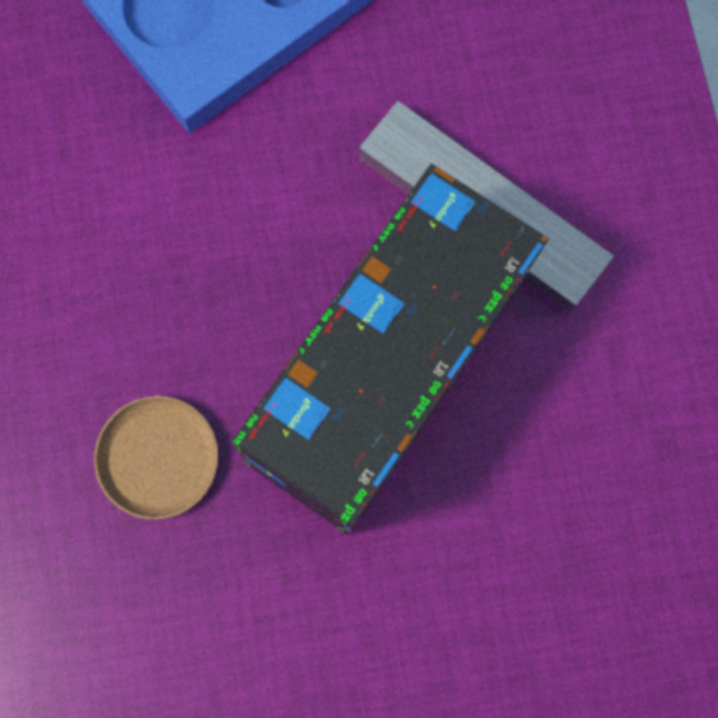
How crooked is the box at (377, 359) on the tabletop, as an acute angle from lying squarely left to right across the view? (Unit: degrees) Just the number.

56

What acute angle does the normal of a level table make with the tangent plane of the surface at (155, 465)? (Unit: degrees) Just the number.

90

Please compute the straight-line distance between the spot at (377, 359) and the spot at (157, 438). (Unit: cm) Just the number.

12

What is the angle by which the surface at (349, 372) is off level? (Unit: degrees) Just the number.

0

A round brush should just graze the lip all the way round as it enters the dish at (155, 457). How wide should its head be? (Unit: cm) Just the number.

5

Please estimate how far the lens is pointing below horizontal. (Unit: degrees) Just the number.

77

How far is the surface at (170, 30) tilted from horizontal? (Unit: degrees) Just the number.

0

